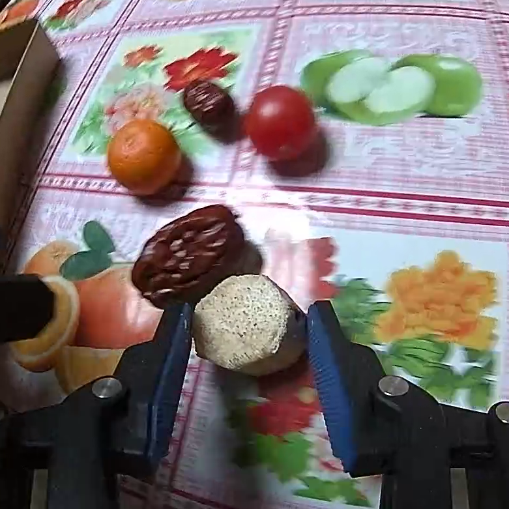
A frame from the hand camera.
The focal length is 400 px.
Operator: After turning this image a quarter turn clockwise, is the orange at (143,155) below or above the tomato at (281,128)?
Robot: Above
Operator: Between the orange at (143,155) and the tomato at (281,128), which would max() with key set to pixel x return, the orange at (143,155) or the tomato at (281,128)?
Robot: The tomato
